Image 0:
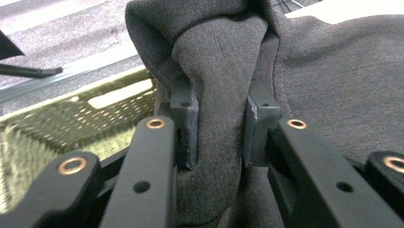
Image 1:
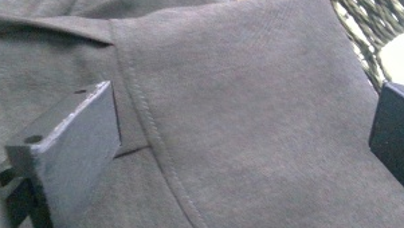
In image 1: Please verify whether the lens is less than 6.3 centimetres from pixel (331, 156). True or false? False.
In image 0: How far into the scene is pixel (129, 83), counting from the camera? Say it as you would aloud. Twenty-six centimetres.
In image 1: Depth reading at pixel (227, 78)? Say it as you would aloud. Fifteen centimetres.
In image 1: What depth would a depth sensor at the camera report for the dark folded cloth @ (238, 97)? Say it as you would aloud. Fifteen centimetres.
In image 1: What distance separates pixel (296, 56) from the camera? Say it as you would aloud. Sixteen centimetres.
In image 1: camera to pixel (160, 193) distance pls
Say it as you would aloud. Thirteen centimetres.
